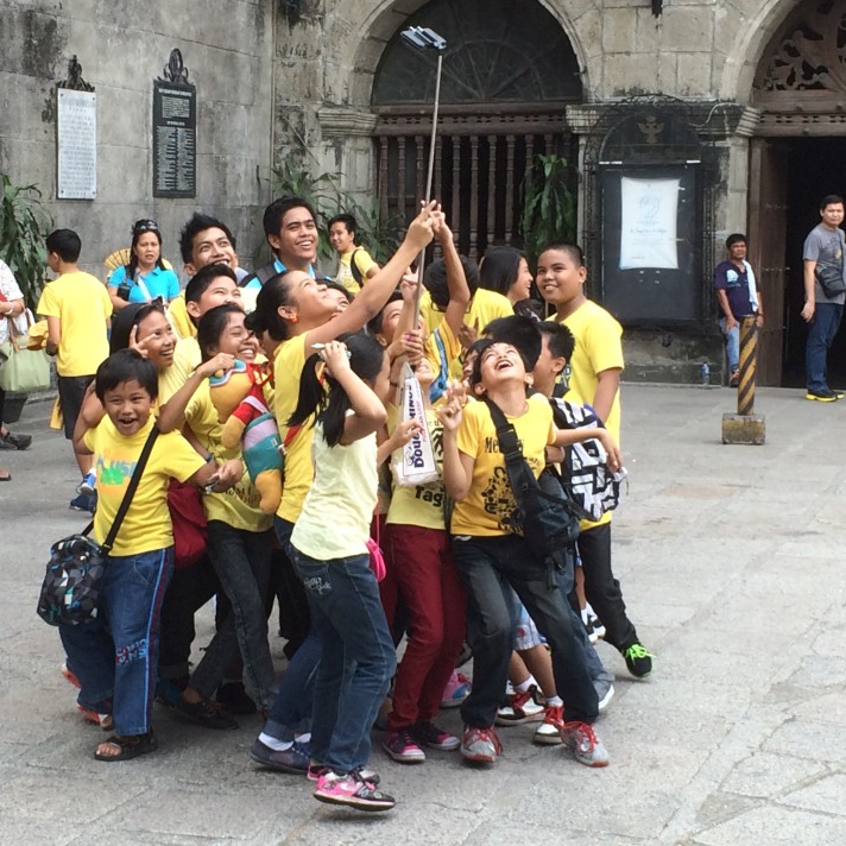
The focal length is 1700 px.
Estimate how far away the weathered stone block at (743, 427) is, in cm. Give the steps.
Edge pixels: (721, 429), (765, 429)
Actual size ~ 30.4 cm
Apparent size = 765 - 721 = 44 px
Distance = focal length * actual size / apparent size = 1700 * 30.4 / 44 = 1174.5 cm
